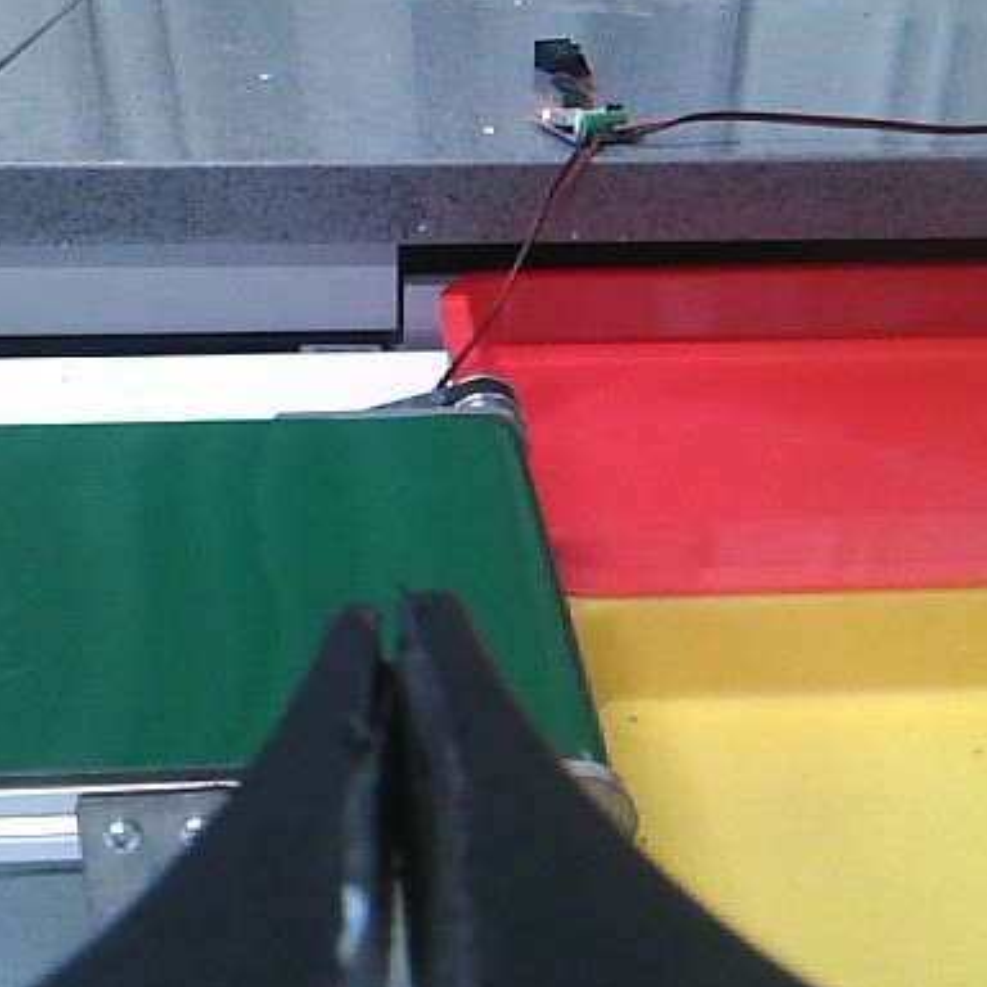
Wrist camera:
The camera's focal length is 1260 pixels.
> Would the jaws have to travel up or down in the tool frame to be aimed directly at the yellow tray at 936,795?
down
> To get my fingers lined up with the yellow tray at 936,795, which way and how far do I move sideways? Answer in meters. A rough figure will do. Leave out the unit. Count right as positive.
0.14
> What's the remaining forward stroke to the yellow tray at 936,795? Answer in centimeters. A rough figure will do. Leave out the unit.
17
